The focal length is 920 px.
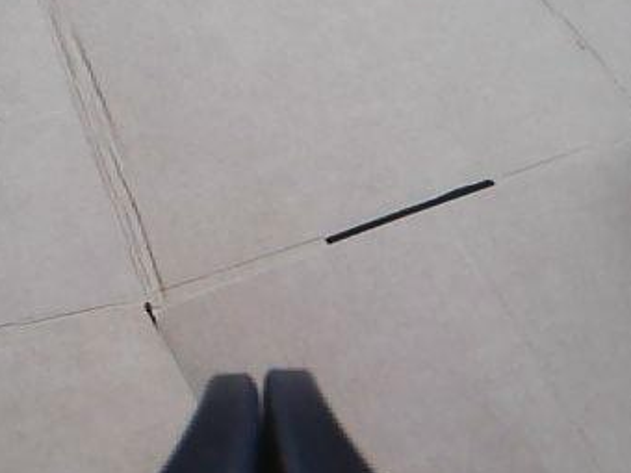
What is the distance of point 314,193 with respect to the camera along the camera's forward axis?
0.984 ft

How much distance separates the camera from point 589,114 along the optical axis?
1.036ft

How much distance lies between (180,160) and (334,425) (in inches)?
8.52

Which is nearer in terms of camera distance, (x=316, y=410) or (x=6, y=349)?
(x=316, y=410)

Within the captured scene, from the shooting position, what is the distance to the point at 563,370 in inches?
10.51

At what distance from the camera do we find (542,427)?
0.847ft

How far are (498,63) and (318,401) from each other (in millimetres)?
244

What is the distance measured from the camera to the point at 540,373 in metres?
0.27

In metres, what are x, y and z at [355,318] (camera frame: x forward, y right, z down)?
(0.276, 0.012, 0.024)

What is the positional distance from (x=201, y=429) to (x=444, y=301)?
0.611 feet

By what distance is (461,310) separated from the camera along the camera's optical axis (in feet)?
0.91

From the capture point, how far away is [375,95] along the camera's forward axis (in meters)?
0.32

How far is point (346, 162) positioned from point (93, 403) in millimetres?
113

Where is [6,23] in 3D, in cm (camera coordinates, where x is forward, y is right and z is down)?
(34.2, -11.8, -8.2)

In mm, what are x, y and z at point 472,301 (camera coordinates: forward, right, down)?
(279, 46, 19)

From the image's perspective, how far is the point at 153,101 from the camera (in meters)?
0.32

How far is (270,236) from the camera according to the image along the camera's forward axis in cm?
29.2

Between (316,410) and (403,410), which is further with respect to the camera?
(403,410)

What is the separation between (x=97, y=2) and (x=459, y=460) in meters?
0.22

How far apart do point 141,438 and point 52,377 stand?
33 mm
